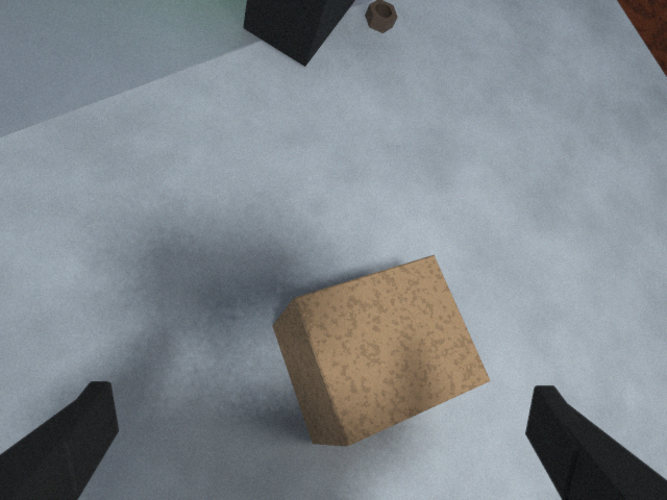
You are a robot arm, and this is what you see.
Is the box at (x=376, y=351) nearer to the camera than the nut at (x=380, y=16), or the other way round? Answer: box
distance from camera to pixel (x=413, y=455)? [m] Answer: 0.239
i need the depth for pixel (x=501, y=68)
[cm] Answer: 36.4
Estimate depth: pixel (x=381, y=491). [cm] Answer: 22.9
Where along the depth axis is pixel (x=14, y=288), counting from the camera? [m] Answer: 0.216
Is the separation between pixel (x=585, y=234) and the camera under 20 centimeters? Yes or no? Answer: No
